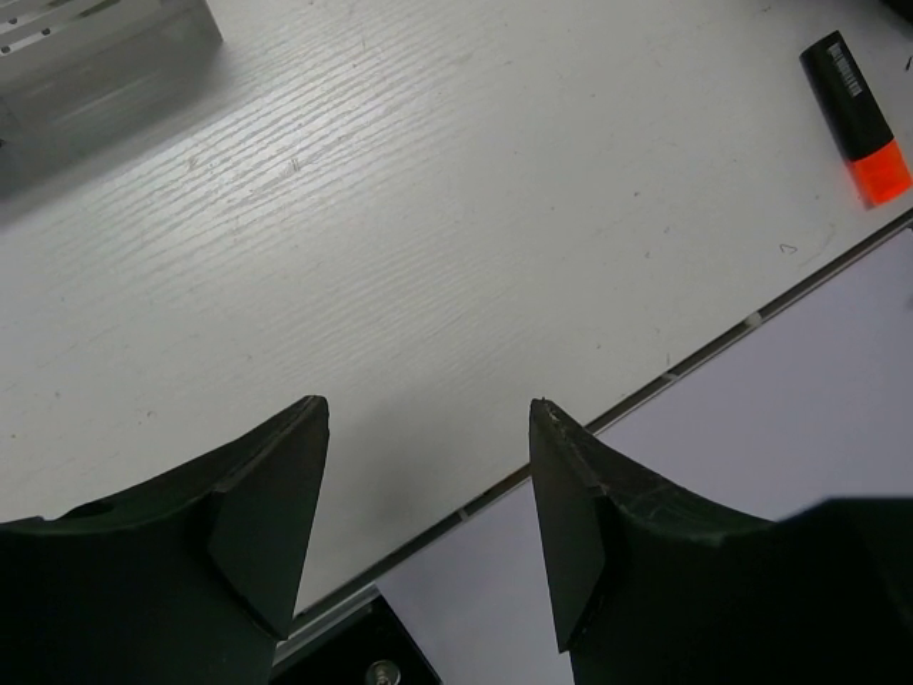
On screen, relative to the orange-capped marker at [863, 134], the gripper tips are lower.
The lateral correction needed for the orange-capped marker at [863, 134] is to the right.
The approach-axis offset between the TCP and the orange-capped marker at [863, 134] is 8.9 in.
